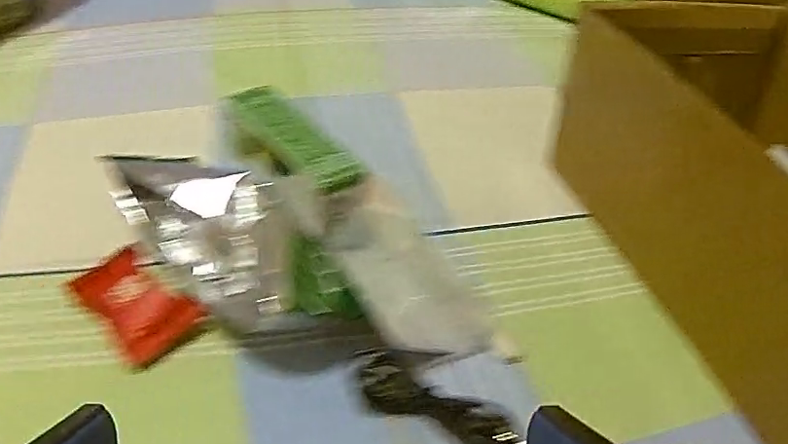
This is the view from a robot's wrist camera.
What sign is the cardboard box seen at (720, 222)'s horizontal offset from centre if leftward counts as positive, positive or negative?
negative
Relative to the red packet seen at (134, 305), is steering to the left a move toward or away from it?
toward
